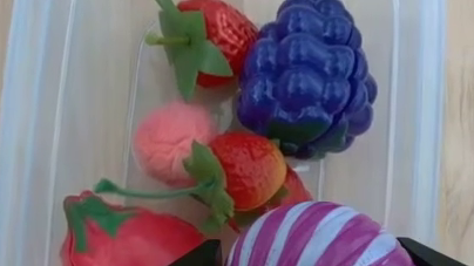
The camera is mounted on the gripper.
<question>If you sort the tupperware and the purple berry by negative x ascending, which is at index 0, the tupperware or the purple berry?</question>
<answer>the purple berry</answer>
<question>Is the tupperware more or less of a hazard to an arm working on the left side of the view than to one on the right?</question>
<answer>more</answer>
